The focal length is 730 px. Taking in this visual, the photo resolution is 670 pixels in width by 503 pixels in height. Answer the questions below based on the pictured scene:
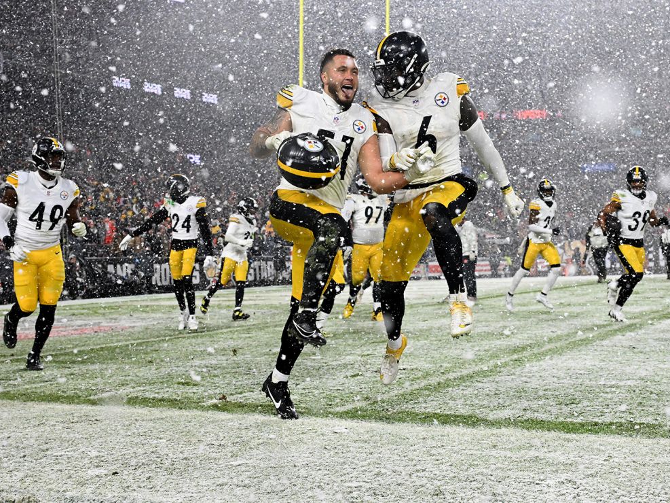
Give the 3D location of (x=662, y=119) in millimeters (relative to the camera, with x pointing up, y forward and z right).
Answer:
(7038, 38853, 17441)

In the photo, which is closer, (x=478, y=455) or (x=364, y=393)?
(x=478, y=455)

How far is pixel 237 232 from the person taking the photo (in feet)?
39.4

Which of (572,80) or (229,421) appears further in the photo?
(572,80)

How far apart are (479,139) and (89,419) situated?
10.1 feet

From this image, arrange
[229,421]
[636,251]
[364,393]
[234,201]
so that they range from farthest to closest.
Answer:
[234,201]
[636,251]
[364,393]
[229,421]

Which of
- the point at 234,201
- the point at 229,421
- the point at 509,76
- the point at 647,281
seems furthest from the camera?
the point at 509,76

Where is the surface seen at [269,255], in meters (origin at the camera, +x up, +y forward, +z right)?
(-0.12, 22.78, -2.06)

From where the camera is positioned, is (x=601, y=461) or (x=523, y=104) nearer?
(x=601, y=461)

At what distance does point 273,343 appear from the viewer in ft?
27.4

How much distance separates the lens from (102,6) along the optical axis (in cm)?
2290

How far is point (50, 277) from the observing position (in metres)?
7.02

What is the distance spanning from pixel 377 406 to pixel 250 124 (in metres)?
26.4

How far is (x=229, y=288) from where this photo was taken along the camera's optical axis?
21009mm

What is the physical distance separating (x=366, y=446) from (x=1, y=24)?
66.3ft

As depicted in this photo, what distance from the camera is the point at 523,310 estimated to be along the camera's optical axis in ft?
40.1

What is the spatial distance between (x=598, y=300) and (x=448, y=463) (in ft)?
38.8

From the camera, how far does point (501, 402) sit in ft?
15.4

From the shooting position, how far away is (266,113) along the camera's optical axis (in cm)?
3032

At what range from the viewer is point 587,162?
40033mm

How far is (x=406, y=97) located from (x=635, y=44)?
3637 centimetres

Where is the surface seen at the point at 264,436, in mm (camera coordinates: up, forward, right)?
(-969, 3814, -370)

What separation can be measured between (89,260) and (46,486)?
49.3ft
